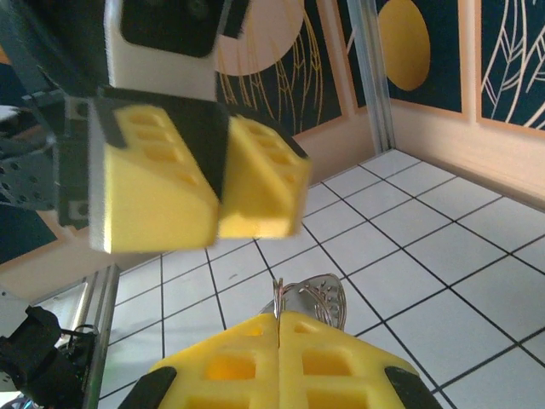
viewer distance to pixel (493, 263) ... 45 cm.
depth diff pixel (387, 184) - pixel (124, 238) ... 60 cm.
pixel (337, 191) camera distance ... 73 cm.
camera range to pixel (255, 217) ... 13 cm.
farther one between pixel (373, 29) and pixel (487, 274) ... Pixel (373, 29).
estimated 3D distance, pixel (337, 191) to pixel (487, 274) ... 35 cm.
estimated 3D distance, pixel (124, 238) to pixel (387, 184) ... 66 cm.
